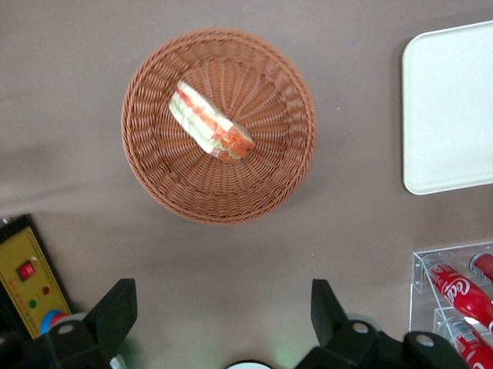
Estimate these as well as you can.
Does the sandwich located at <209, 123> have a width larger than 30 millimeters?

yes

depth from camera for the basket located at <262, 180>
A rough figure will do. Use a full sentence.

The basket located at <262, 180> lies at roughly 517 millimeters from the camera.

Please tell me how long the sandwich located at <209, 123> is. A rough figure will do. Use a full sentence.

Lengthwise, the sandwich located at <209, 123> comes in at around 148 millimeters.

Looking at the basket located at <262, 180>, how wide is it? A rough figure will do. Tell me briefly.

Edge to edge, the basket located at <262, 180> spans 291 millimeters.

I want to know how far the yellow control box located at <28, 280> is from the camera. A rough figure will do. Use a full sentence.

The camera's distance to the yellow control box located at <28, 280> comes out to 504 millimeters.

